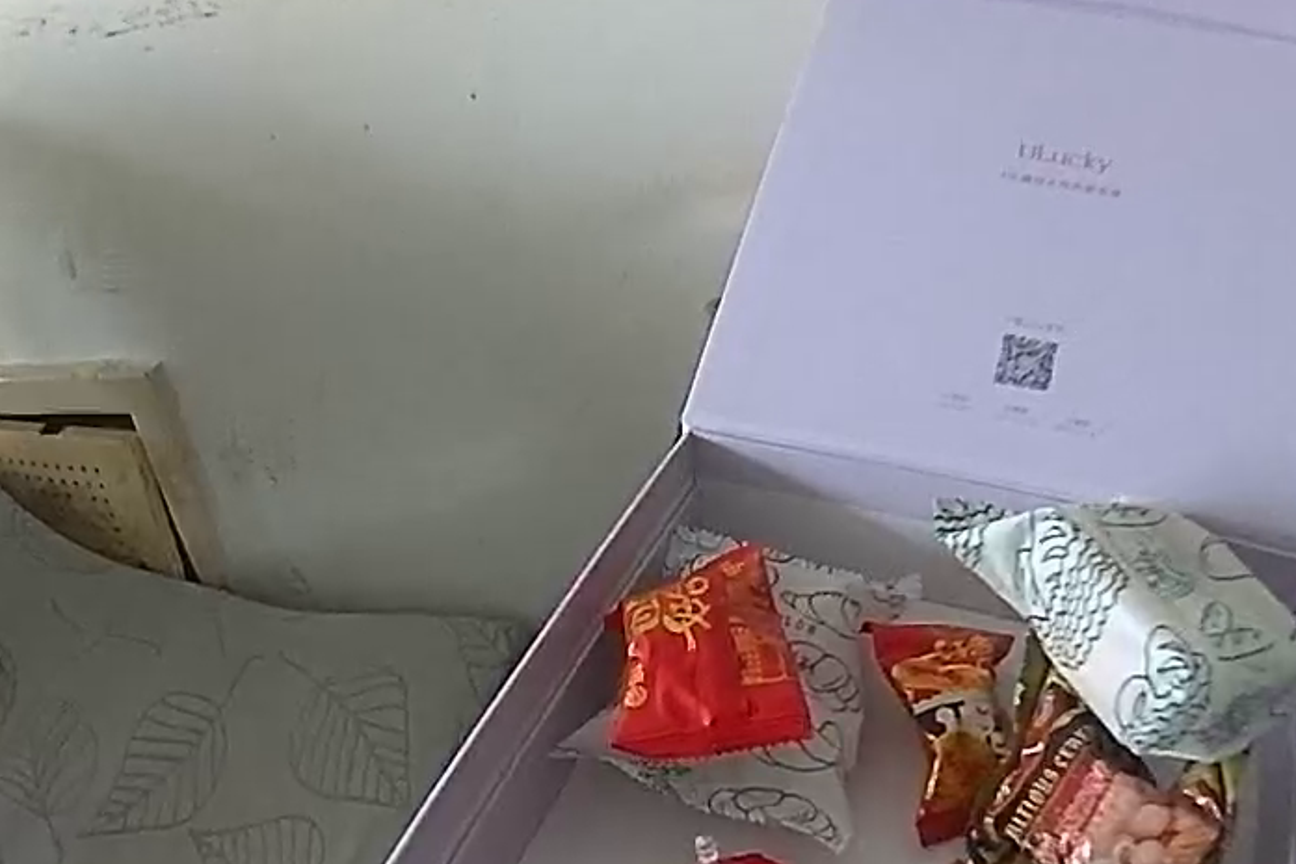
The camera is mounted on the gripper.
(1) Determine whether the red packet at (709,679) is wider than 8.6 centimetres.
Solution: No.
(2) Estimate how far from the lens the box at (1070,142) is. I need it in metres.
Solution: Approximately 0.394 metres.
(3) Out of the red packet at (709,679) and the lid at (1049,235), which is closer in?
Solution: The red packet.
